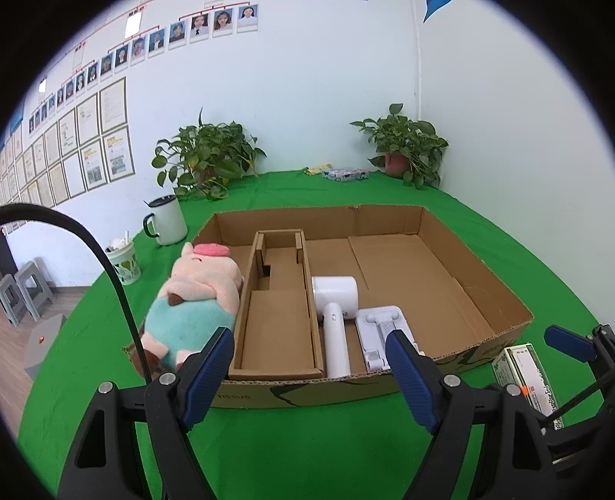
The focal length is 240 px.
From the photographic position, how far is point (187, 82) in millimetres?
820

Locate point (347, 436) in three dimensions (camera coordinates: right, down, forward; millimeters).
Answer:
(35, 160, 177)

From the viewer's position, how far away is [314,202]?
71.9 cm

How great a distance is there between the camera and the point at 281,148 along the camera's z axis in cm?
107.9

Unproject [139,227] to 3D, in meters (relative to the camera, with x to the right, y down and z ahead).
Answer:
(-1.115, -0.251, 1.240)

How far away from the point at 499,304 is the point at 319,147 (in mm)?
1081

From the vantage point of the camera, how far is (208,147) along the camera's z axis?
823 millimetres

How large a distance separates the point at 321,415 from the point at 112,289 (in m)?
0.454

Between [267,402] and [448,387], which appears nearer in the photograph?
[448,387]

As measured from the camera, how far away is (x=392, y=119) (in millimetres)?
896

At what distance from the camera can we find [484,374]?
0.677ft

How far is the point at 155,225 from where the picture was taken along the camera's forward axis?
467 millimetres

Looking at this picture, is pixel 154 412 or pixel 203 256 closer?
pixel 154 412

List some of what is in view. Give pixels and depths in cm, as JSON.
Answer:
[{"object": "green-covered table", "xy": [308, 442], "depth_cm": 17.3}, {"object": "long narrow cardboard insert", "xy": [276, 331], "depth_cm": 23.2}, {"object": "plush pig", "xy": [192, 304], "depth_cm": 20.0}, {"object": "white mug", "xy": [167, 224], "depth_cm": 47.7}]

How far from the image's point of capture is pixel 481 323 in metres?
0.270

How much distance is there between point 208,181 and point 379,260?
736 millimetres

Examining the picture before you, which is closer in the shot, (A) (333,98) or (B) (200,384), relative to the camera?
(B) (200,384)

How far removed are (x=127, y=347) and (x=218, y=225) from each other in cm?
31.5
